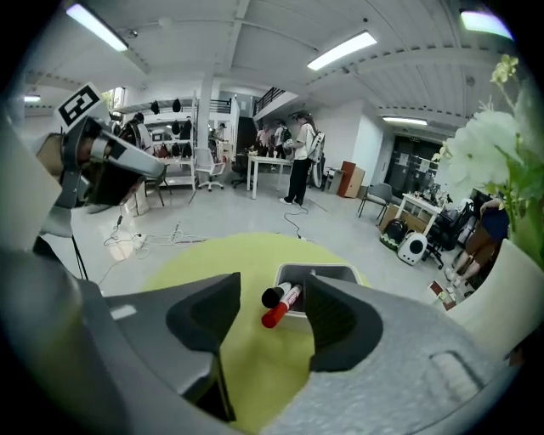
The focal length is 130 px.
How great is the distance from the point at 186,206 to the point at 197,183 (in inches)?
45.90

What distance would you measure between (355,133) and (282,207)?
2.92 meters

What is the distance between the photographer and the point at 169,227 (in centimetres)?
129.3

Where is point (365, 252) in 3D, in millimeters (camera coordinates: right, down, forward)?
(1144, 492, 1330)

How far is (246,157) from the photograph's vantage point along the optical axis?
3053mm

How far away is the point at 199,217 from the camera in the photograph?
158.6 centimetres

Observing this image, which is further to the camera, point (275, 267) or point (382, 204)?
point (382, 204)

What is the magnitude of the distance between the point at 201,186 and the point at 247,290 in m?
3.00

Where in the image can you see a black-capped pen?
(274, 295)

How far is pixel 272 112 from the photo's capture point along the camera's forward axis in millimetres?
4602

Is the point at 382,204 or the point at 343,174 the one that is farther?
the point at 343,174

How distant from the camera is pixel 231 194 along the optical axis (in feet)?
8.03

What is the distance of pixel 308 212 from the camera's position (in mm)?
2137

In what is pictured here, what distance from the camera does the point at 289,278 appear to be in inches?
8.07

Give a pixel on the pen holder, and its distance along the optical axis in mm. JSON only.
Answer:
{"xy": [327, 273], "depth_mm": 192}

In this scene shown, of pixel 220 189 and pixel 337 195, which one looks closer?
pixel 220 189

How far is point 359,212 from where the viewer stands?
2.46 metres

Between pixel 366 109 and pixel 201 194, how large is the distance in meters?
4.64

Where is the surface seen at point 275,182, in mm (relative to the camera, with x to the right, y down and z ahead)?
(109, -898, 3741)
